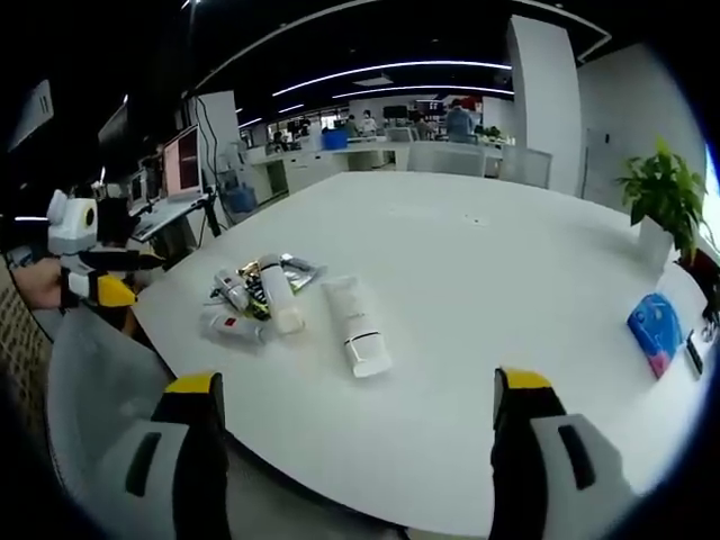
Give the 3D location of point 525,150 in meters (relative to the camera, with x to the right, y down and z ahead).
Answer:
(1.243, -0.885, 1.260)

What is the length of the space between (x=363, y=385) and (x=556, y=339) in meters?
0.25

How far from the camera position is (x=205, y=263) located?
0.50 metres

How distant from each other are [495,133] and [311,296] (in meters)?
5.44

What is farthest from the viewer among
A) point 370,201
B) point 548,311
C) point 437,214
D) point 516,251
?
point 370,201

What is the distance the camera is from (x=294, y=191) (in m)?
3.04

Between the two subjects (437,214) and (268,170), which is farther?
(268,170)

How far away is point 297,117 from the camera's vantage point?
4.93 m

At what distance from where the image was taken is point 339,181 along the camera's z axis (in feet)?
3.36

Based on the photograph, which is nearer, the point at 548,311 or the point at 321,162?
the point at 548,311

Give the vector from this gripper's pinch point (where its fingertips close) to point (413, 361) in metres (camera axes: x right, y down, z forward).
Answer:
(0.049, 0.045, 0.111)

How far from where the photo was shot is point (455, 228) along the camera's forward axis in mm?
496

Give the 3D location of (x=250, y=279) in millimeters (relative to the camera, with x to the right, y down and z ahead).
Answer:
(-201, 19, 411)

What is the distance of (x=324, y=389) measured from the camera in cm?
22.1

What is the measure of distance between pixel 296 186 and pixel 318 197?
241.1cm

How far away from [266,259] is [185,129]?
2.116 feet

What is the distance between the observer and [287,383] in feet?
0.76

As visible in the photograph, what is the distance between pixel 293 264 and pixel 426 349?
29.0 cm

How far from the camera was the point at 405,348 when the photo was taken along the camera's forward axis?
25.6 cm

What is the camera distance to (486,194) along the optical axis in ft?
2.33

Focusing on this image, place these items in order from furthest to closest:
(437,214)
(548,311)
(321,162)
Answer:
(321,162) → (437,214) → (548,311)

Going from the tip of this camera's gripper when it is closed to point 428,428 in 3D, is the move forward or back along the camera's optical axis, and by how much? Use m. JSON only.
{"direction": "forward", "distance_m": 0.045}

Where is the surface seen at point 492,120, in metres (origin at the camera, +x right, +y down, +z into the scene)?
(2.987, -3.314, 3.880)

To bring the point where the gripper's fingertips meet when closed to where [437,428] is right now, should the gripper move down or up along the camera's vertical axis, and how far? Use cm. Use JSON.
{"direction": "down", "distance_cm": 8.8}

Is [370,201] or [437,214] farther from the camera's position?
[370,201]

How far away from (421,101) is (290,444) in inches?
215.97

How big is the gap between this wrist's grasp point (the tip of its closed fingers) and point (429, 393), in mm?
117
